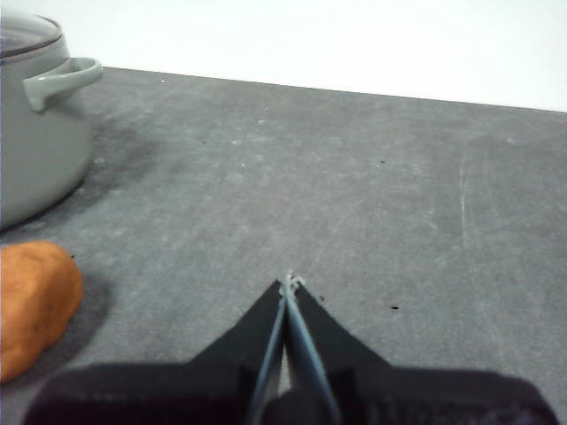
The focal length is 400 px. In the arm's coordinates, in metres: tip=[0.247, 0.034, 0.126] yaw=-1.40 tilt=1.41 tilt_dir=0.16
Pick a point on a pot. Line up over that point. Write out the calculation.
Pot: pixel (46, 148)
Going straight down, the gripper lands: below the picture
Error right in the picture: about -0.193 m
Error up in the picture: about 0.201 m
Picture right, in the arm's axes = (cos(yaw), sin(yaw)) = (cos(-1.40), sin(-1.40)) = (0.170, -0.985)
Picture up, in the arm's axes = (-sin(yaw), cos(yaw)) = (0.985, 0.170)
Move = error right * picture right + error up * picture up = -0.193 * (0.170, -0.985) + 0.201 * (0.985, 0.170) = (0.165, 0.224) m
Target = tip + move = (0.247, 0.034) + (0.165, 0.224) = (0.412, 0.258) m
Distance to move = sqrt(0.165^2 + 0.224^2) = 0.278 m
Lined up already (within 0.02 m)? 0.278 >= 0.02, so no
